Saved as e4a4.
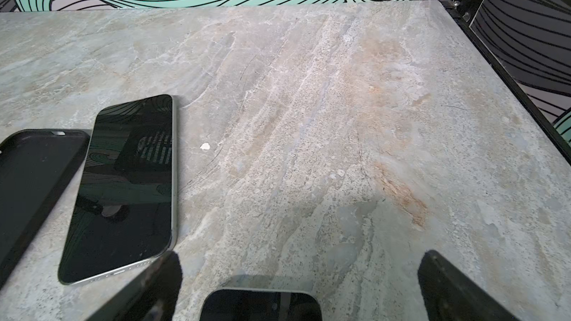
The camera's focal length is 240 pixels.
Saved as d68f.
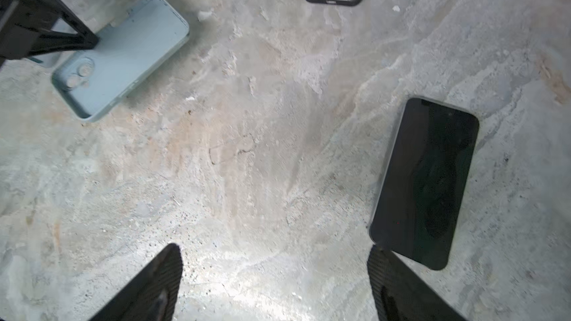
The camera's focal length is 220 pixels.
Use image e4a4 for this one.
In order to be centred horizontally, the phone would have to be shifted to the right.
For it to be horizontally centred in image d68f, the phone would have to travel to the left.
